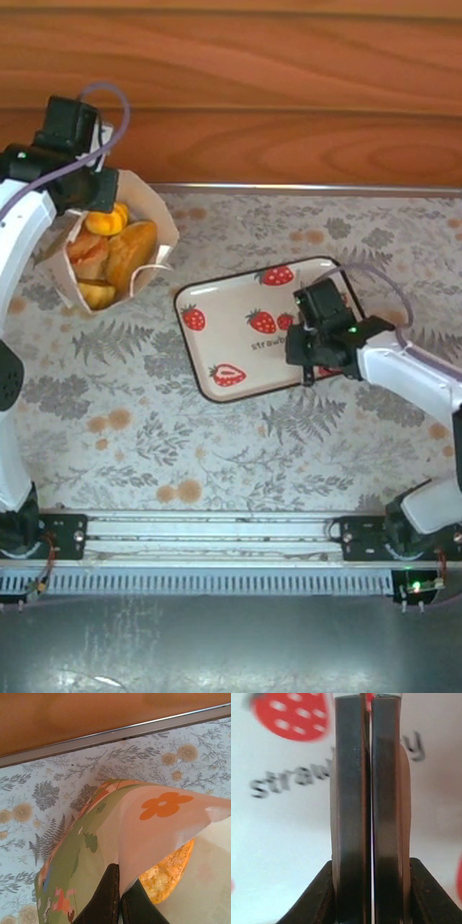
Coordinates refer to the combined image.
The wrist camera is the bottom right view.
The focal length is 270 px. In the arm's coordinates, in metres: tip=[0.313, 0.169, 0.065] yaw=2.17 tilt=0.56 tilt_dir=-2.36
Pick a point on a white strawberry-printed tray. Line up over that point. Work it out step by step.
White strawberry-printed tray: pixel (232, 821)
Going straight down, the gripper lands at: (371, 872)
Error right in the image: about -0.094 m
Error up in the image: about 0.015 m
Image right, in the arm's axes = (cos(yaw), sin(yaw)) = (cos(2.17), sin(2.17)) = (-0.564, 0.826)
Image up, in the arm's axes = (-sin(yaw), cos(yaw)) = (-0.826, -0.564)
Move = error right * image right + error up * image up = -0.094 * (-0.564, 0.826) + 0.015 * (-0.826, -0.564) = (0.041, -0.086) m
New position = tip + move = (0.313, 0.169) + (0.041, -0.086) = (0.354, 0.083) m
Distance to move = sqrt(0.041^2 + (-0.086)^2) = 0.095 m
Lined up already (within 0.02 m)? 0.095 >= 0.02, so no
